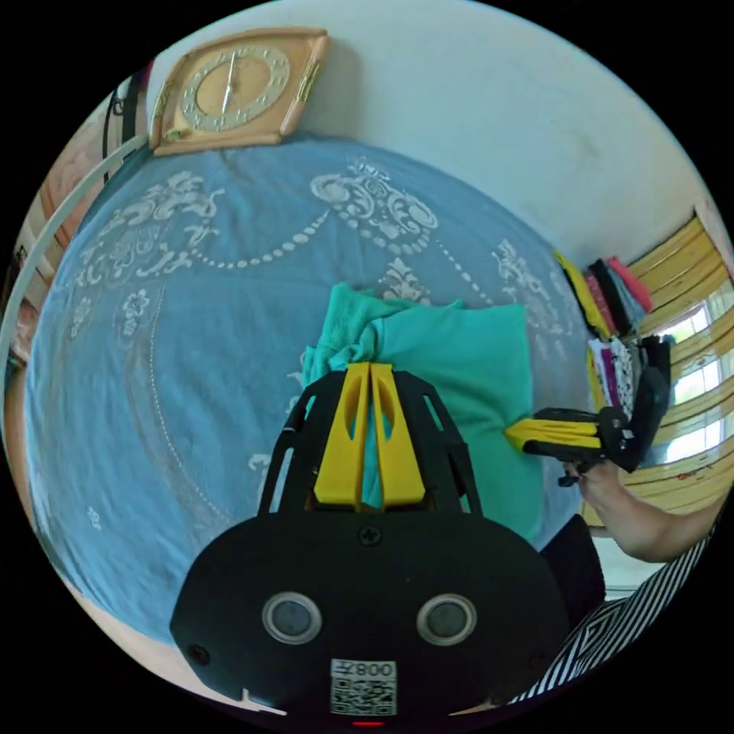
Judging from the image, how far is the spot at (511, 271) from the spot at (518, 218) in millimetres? about 580 mm
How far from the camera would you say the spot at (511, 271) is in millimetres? about 445 mm
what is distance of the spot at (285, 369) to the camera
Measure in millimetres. about 199 mm
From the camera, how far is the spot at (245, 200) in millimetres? about 238 mm
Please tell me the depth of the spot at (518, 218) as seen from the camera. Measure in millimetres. about 677 mm
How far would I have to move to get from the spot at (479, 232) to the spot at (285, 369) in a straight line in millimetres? about 570 mm
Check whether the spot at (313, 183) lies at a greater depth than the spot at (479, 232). no
